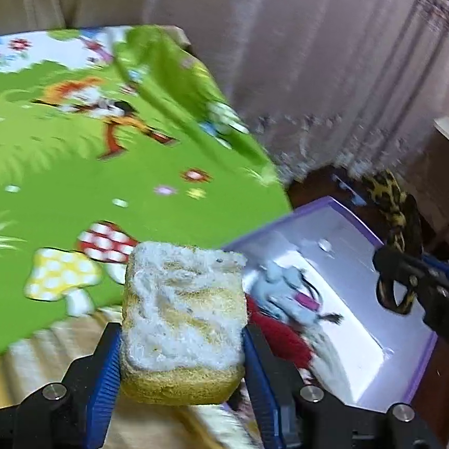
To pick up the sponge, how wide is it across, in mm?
44
